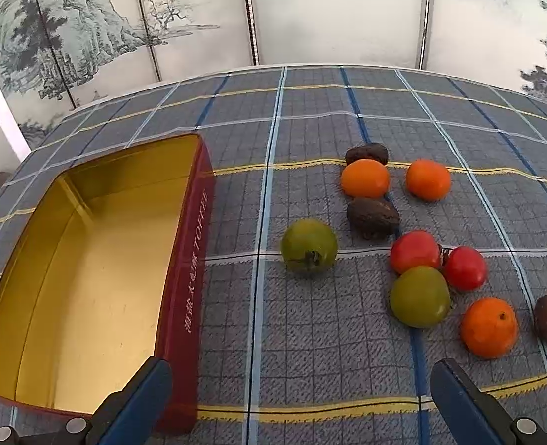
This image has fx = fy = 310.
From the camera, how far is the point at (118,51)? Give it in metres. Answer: 0.994 m
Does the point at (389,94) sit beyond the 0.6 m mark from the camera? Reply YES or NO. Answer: NO
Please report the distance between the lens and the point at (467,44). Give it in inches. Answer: 25.5 in
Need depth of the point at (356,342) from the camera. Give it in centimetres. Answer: 16.1 cm
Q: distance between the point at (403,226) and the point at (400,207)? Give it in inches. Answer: 0.9 in
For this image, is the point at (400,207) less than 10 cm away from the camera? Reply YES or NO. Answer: NO
